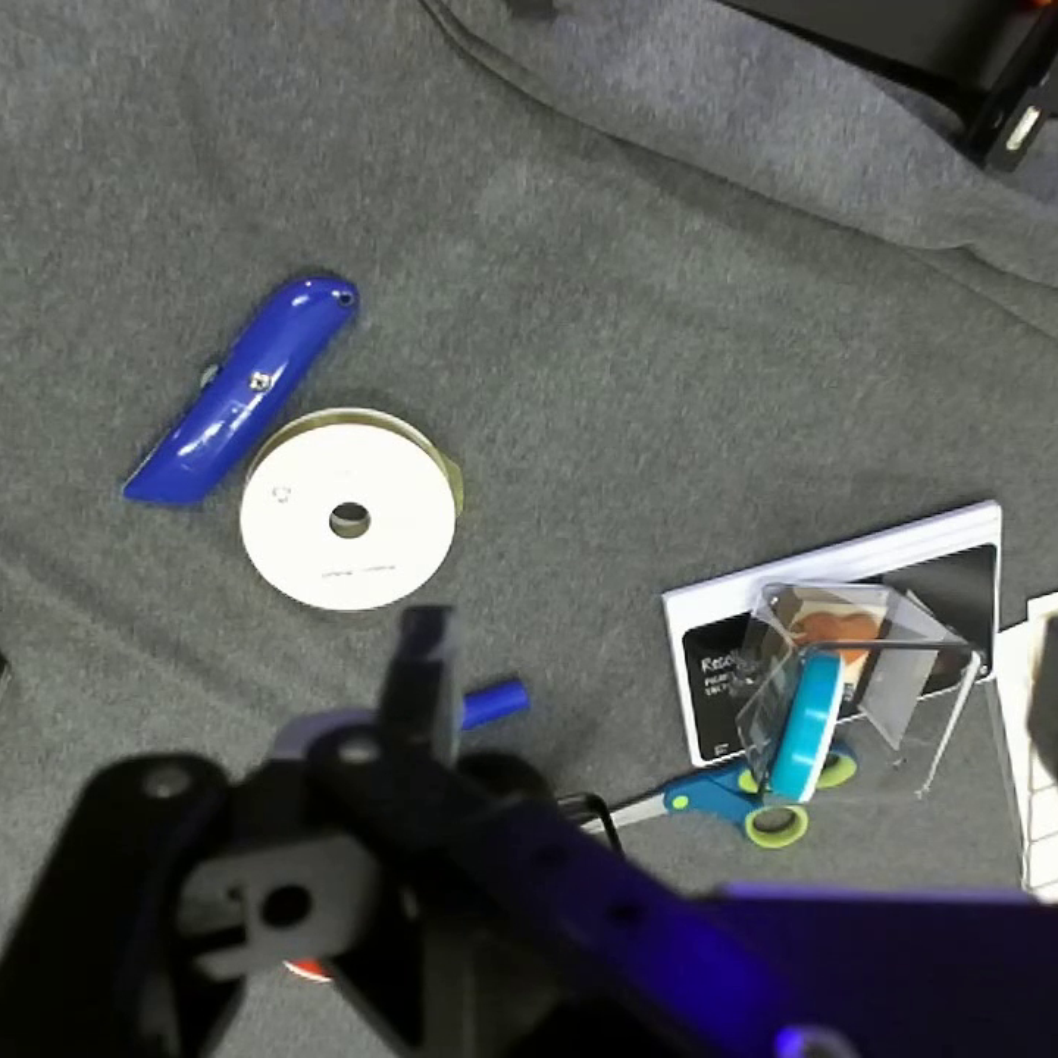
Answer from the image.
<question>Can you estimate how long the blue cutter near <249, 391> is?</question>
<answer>about 0.136 meters</answer>
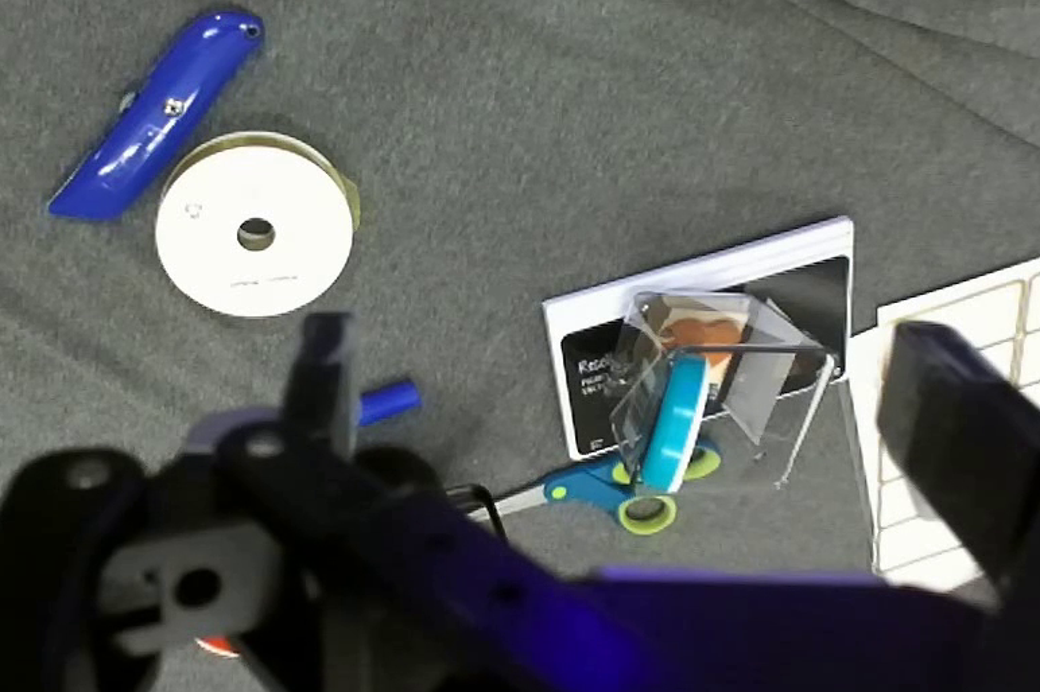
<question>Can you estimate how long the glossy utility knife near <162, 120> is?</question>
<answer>about 0.136 meters</answer>
